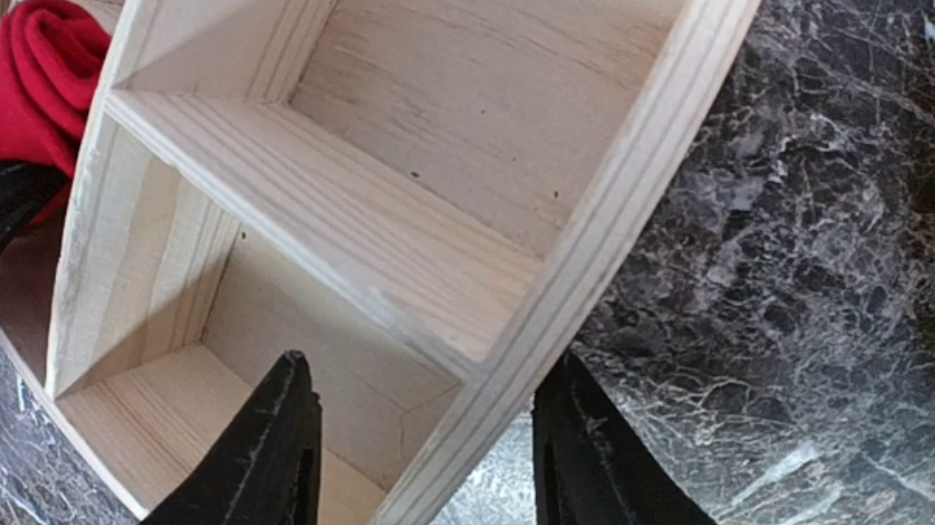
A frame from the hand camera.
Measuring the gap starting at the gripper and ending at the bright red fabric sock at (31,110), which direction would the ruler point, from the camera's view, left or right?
left
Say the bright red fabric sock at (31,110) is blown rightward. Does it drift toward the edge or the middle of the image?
the middle
